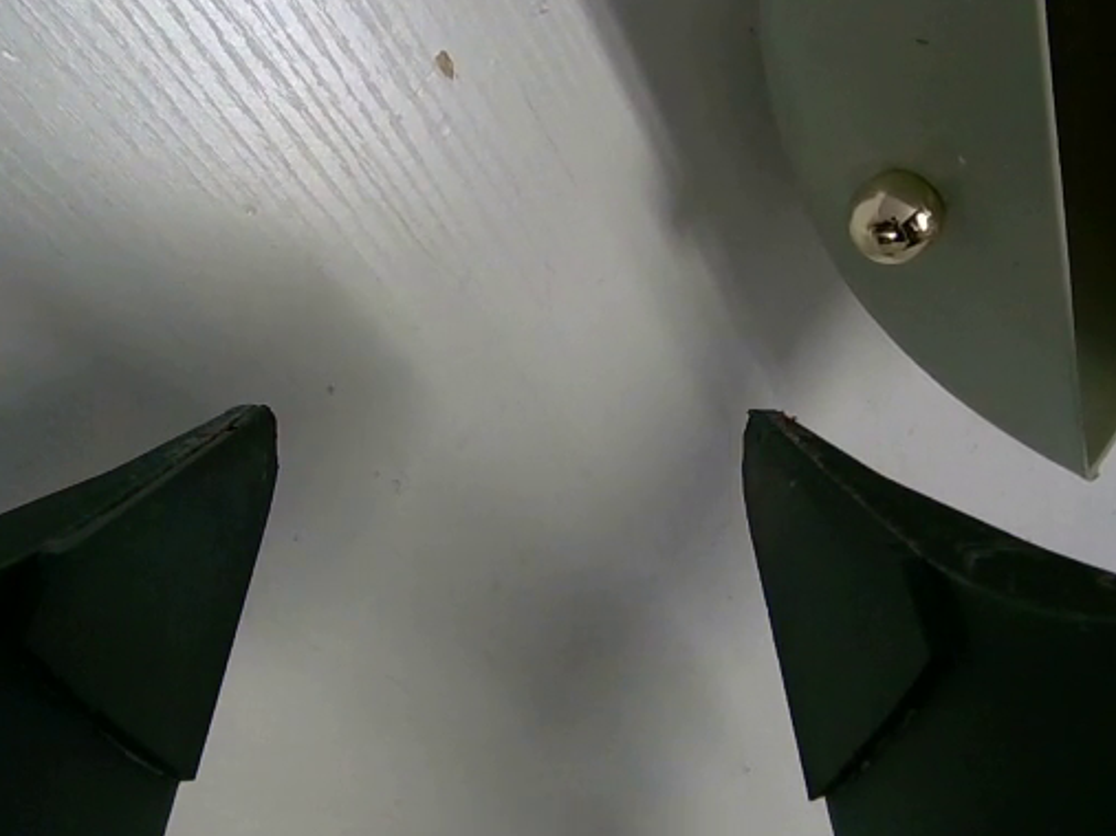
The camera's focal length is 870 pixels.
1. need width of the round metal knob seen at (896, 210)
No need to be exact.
About 0.02 meters.
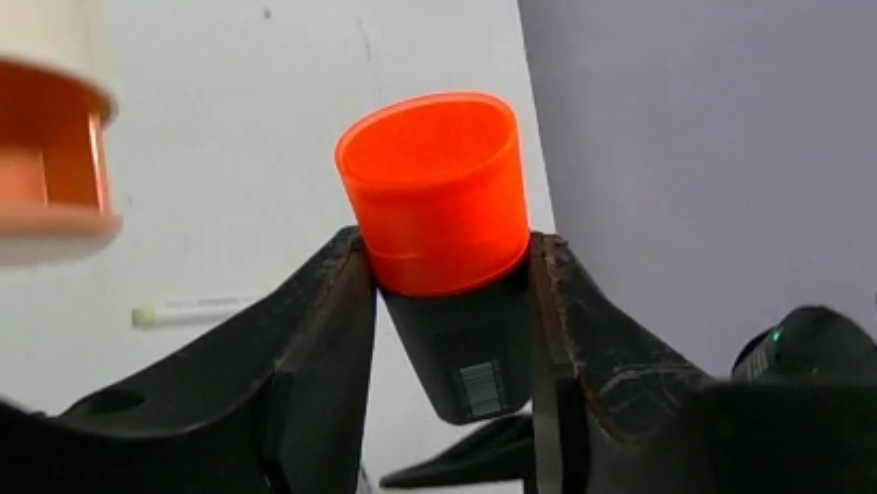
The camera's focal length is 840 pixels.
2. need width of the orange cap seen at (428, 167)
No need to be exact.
About 0.03 meters.
